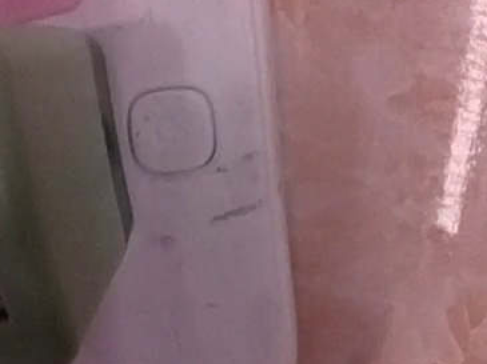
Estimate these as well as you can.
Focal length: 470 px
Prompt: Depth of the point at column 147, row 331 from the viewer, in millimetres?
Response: ~93 mm

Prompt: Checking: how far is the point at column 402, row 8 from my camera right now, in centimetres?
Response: ~10.4 cm

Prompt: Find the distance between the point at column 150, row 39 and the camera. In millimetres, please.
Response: ~80 mm

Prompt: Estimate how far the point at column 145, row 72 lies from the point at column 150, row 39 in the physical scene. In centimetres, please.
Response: ~0.6 cm

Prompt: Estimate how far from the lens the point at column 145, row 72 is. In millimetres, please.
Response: ~82 mm

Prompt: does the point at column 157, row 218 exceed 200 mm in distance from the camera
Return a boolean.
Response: false

